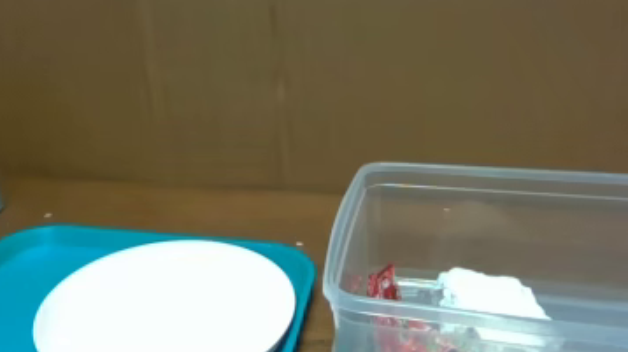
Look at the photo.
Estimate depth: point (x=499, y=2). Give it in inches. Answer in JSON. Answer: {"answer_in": 21.1}
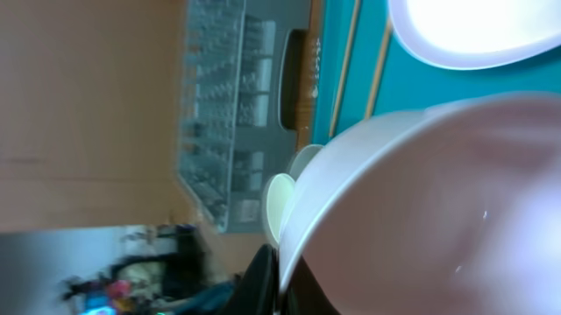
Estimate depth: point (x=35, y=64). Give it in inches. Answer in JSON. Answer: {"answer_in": 28.8}
